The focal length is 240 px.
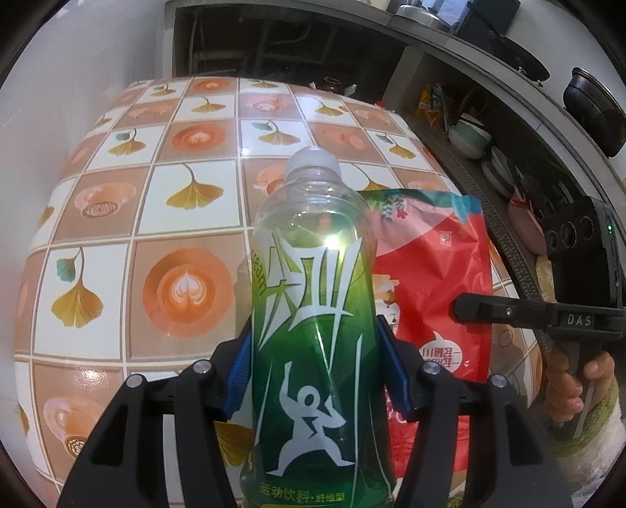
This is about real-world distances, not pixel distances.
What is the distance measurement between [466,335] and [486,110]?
1354 millimetres

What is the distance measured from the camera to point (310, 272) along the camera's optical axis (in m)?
0.093

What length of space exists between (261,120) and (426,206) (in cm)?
24.9

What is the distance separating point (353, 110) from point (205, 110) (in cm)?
25.0

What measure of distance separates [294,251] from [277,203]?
2.9 cm

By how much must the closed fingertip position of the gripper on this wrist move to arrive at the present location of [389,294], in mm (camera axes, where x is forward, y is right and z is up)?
(23, 51, 14)

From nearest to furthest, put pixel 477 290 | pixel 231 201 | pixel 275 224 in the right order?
1. pixel 275 224
2. pixel 477 290
3. pixel 231 201

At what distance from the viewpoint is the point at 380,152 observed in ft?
1.007

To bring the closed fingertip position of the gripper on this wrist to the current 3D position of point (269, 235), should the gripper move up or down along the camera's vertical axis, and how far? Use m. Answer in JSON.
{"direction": "up", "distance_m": 0.047}

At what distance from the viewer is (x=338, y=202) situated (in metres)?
0.109

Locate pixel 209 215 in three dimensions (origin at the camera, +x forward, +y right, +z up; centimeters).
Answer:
(18.3, -8.5, 3.9)

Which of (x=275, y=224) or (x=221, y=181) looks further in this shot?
(x=221, y=181)

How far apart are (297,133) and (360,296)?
0.264 meters

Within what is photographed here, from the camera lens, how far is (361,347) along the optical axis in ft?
0.279

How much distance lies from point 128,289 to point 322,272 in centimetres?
14.0

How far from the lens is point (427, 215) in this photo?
0.509 feet

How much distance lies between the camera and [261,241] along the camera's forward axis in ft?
0.345

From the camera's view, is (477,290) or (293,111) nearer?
(477,290)

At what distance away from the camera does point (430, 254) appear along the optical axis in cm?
14.9

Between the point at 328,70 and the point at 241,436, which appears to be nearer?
the point at 241,436

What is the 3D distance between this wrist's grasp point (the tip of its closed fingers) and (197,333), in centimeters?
7.4

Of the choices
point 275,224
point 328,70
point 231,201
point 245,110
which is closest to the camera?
point 275,224

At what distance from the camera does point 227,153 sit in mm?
229

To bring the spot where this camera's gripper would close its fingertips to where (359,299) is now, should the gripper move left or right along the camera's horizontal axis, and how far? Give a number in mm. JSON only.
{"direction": "right", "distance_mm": 19}

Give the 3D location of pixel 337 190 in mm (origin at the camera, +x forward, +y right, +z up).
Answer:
(114, 12, 36)

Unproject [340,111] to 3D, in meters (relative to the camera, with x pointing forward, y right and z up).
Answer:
(0.350, 0.047, 0.260)

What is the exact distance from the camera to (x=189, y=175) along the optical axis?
0.200 meters
